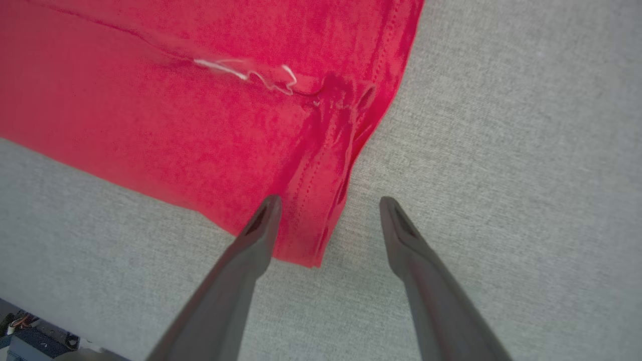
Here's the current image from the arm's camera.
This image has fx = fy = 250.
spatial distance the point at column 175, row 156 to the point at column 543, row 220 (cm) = 19.8
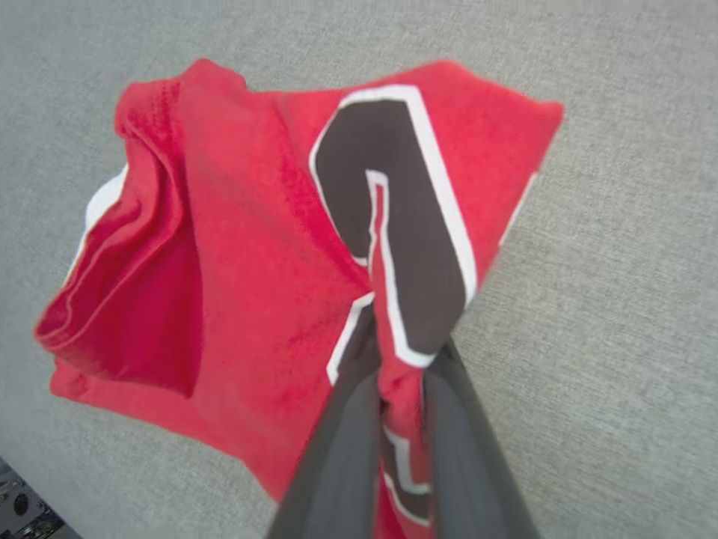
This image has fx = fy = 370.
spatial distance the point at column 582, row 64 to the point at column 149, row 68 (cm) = 26.4
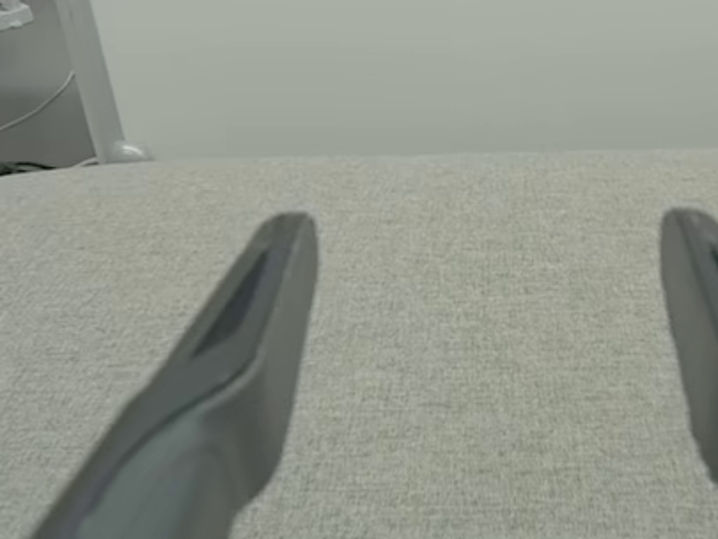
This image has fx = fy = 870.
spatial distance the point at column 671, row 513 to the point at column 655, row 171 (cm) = 21.7
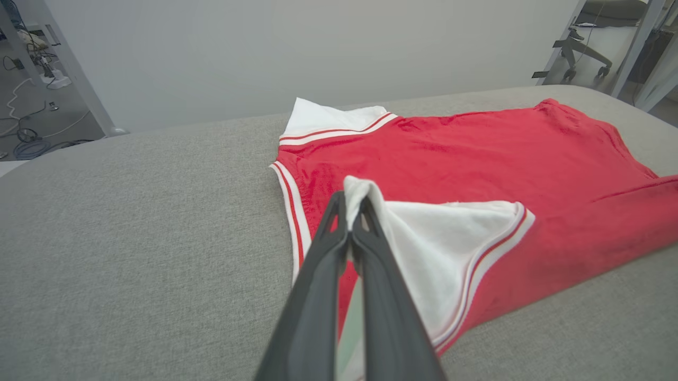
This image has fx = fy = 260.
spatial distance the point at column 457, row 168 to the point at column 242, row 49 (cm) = 47.9
